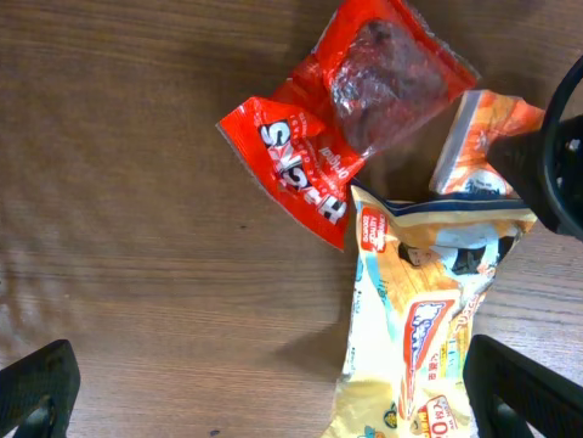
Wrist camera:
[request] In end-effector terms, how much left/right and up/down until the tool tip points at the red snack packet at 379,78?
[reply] 6.5 cm right and 4.4 cm up.
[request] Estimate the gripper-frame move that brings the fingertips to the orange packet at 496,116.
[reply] 14.5 cm right, 2.1 cm up and 18.9 cm forward.
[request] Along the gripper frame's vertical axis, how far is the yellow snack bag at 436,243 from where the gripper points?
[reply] 5.0 cm down.
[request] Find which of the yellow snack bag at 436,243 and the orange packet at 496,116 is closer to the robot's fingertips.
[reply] The yellow snack bag.
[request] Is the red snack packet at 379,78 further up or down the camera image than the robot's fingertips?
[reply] Up.
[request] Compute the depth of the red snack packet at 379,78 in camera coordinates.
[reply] About 24.2 cm.
